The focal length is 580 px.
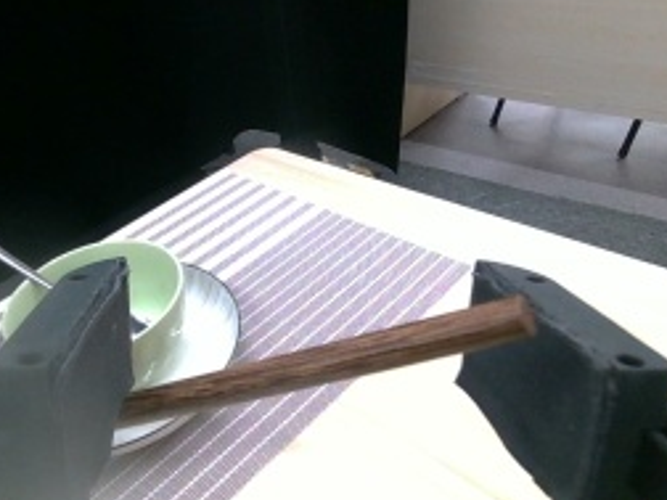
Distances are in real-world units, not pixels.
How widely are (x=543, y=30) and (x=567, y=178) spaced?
0.44 meters

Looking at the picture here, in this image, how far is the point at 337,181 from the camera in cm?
58.6

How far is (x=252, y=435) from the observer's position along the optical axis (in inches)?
13.75

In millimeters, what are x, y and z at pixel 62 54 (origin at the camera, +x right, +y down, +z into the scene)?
(-625, -454, 1256)

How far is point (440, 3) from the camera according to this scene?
165.3cm

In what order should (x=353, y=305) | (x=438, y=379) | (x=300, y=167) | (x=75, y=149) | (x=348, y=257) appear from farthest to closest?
1. (x=75, y=149)
2. (x=300, y=167)
3. (x=348, y=257)
4. (x=353, y=305)
5. (x=438, y=379)

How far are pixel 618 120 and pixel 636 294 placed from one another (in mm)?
1795

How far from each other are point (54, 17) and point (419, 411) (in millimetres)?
1253

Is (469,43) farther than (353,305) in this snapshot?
Yes

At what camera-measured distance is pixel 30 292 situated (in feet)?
1.23

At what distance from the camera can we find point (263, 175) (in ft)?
2.00

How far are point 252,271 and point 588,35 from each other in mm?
1299

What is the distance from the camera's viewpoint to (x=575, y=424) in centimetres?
7.4

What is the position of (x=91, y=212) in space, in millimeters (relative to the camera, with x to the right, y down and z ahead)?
(-645, -100, 1459)

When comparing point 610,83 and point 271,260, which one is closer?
point 271,260

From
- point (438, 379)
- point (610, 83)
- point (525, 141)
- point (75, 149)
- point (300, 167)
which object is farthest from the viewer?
point (525, 141)

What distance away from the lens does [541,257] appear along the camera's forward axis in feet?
1.52

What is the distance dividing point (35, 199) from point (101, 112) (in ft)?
0.91

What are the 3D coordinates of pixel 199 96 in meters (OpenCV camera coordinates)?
(-0.389, -0.445, 1.635)

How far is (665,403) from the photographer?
7.1 centimetres

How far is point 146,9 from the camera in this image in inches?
55.10

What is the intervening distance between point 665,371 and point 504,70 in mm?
1700

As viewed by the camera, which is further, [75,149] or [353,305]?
[75,149]
